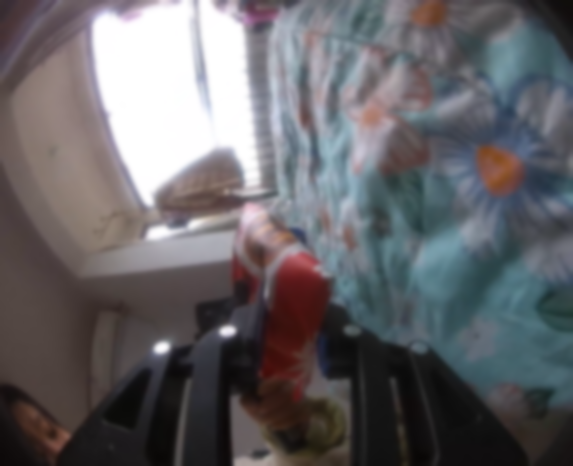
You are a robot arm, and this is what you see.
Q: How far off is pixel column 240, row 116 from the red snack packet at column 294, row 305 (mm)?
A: Just about 2398 millimeters.
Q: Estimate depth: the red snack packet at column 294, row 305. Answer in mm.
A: Roughly 89 millimeters from the viewpoint.
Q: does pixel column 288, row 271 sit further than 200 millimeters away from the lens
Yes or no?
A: No.
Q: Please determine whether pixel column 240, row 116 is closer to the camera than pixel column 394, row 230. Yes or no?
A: No.
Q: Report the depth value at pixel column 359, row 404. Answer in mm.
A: Approximately 49 millimeters.
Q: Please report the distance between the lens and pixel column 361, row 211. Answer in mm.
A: Approximately 147 millimeters.
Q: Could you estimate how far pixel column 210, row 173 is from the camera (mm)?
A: About 1906 millimeters.
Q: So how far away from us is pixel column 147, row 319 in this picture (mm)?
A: Somewhere near 1683 millimeters.
